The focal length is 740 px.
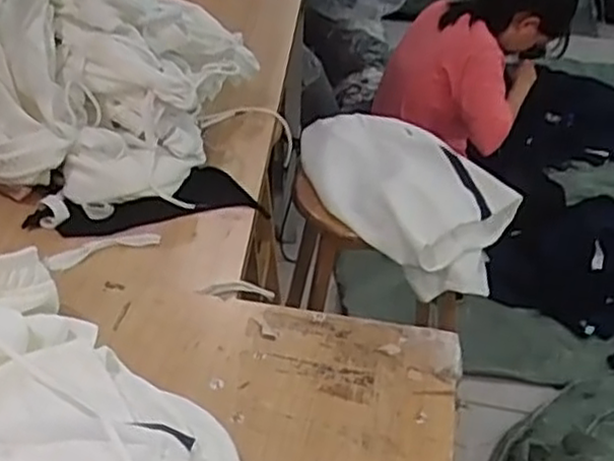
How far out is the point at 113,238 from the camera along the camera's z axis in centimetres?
84.6

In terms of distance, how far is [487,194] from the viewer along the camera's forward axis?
1.118m

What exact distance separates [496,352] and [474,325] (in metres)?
0.078

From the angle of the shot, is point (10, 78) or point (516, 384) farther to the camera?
point (516, 384)

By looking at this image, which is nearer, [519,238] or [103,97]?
[103,97]

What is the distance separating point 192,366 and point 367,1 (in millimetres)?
1843

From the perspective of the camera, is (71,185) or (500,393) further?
(500,393)

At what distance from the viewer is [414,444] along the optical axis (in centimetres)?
58.9

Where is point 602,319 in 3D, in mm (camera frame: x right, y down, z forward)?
(680, 205, 1760)

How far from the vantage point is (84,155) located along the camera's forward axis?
87.7 cm

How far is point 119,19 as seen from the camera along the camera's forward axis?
94.5 cm

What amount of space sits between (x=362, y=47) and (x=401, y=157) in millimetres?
1321

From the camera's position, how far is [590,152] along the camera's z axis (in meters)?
2.364

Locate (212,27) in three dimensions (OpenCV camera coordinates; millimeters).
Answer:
(-133, -286, 1037)

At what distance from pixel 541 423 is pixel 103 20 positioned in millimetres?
1194

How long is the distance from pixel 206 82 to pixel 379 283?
95.3cm

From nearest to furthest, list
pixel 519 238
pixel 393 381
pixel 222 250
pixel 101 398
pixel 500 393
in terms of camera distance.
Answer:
pixel 101 398 < pixel 393 381 < pixel 222 250 < pixel 500 393 < pixel 519 238

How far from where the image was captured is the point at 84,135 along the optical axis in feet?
2.879

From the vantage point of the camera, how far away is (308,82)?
207.1 centimetres

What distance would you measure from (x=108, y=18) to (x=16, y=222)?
285mm

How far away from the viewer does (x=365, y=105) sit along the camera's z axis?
2.451 metres

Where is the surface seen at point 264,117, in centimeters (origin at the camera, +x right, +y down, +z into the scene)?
(-6.3, -16.7, 108.9)

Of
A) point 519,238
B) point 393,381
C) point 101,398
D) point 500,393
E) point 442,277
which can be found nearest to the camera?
point 101,398
